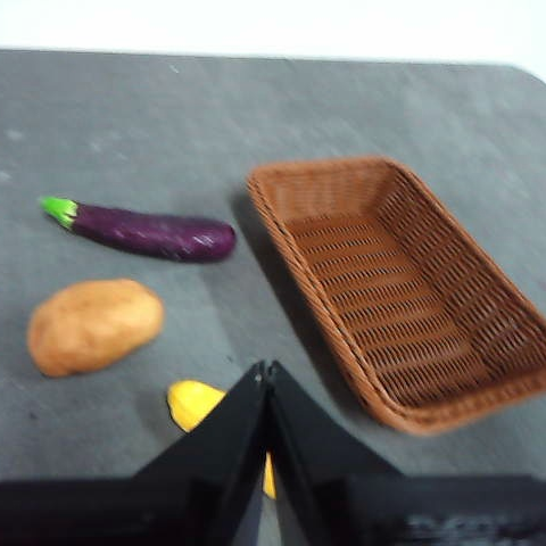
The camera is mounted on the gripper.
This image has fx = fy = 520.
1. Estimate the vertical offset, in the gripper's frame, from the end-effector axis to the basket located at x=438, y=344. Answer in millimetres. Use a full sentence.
The up/down offset of the basket located at x=438, y=344 from the tool axis, in the gripper's own frame, is 151 millimetres down.
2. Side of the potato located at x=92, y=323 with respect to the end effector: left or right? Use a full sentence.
With the gripper as reference, the potato located at x=92, y=323 sits to the left.
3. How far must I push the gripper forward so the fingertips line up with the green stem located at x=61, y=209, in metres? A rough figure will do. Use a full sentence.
Looking down the gripper's axis, the fingertips are behind the green stem located at x=61, y=209 by 0.33 metres.
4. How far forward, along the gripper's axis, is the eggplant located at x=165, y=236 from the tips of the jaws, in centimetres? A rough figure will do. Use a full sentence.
Along the gripper's pointing direction, the eggplant located at x=165, y=236 lies ahead of the fingertips by 32 centimetres.
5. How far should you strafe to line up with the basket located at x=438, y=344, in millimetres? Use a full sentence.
The horizontal offset in the image from the tool tip to the basket located at x=438, y=344 is 155 millimetres to the right.
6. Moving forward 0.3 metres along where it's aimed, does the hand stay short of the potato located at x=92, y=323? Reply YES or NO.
NO.
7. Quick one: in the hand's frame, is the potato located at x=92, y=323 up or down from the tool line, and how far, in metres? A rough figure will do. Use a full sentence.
In the tool frame, the vertical correction needed to align with the potato located at x=92, y=323 is 0.08 metres down.
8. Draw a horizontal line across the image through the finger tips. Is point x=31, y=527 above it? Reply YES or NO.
NO.
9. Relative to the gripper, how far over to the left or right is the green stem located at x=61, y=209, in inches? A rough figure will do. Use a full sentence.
Relative to the jaws, the side-to-side position of the green stem located at x=61, y=209 is 7 inches to the left.
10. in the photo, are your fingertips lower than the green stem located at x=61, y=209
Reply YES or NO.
YES.
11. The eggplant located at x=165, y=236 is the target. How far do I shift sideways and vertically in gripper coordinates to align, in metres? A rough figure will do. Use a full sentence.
To line the gripper up with the eggplant located at x=165, y=236 in its own frame, it should move 0.09 metres to the left and 0.06 metres down.
